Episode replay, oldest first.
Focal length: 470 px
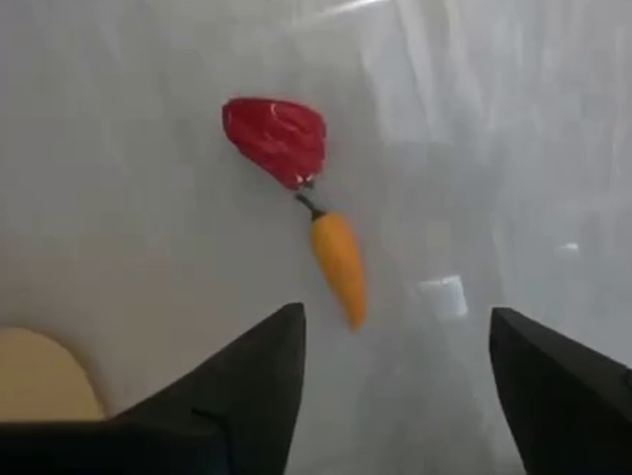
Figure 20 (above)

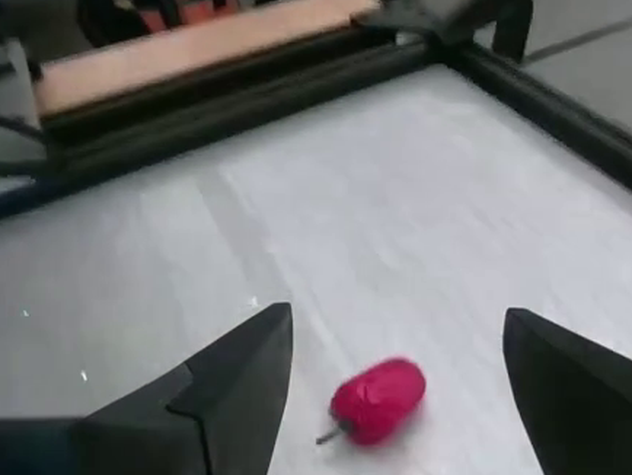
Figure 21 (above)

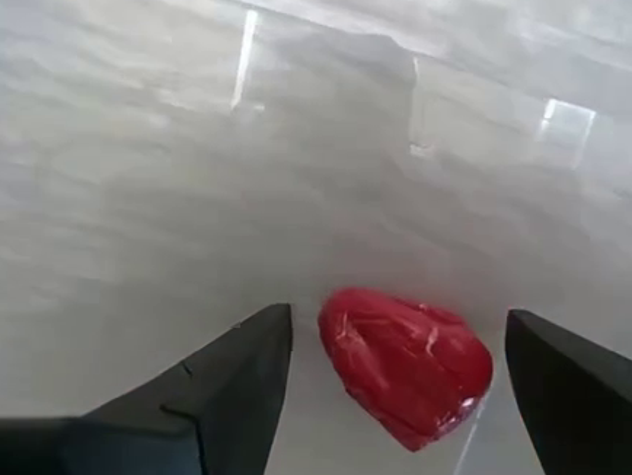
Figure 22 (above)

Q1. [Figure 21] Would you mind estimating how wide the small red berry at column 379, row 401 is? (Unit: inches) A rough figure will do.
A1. Around 1 in.

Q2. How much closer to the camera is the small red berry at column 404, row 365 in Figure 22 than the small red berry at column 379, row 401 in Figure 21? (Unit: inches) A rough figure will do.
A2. 3 in.

